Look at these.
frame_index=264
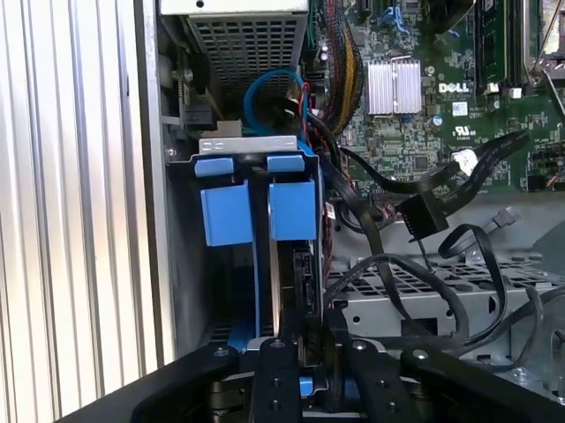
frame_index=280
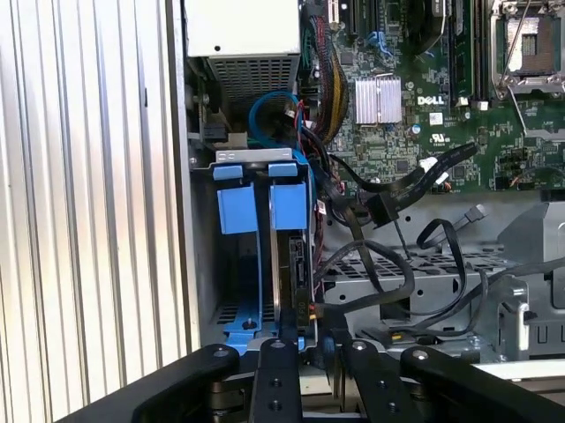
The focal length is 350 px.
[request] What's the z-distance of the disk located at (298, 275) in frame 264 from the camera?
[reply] Roughly 165 mm.
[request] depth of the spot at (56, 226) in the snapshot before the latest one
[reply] Estimated at 311 mm.
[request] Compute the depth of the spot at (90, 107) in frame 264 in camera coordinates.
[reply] Estimated at 308 mm.
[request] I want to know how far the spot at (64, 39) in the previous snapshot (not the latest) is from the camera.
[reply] Depth: 304 mm.
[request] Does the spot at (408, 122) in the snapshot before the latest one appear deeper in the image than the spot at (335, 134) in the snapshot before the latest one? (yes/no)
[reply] yes
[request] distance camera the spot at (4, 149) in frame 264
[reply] About 306 mm.
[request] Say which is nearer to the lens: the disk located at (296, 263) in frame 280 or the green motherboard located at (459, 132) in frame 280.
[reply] I'd say the disk.
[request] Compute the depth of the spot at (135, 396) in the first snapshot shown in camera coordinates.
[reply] Maybe 86 mm.
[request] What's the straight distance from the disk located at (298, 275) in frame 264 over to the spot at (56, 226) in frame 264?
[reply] They're about 258 mm apart.
